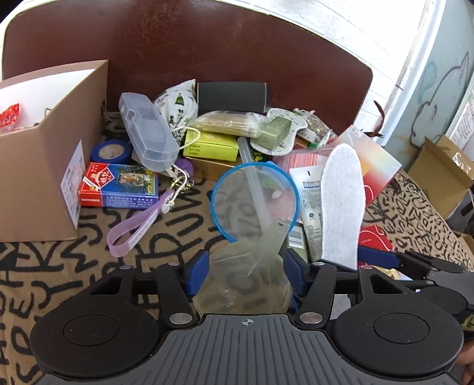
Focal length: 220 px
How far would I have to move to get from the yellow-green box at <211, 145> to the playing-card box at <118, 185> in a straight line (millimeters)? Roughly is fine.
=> 118 mm.
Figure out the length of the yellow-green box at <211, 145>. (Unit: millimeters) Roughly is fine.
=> 56 mm.
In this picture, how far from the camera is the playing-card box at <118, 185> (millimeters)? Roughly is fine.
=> 209 mm.
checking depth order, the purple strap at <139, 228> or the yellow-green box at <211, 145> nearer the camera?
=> The purple strap.
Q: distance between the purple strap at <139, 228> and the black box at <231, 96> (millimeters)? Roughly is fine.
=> 214 mm.
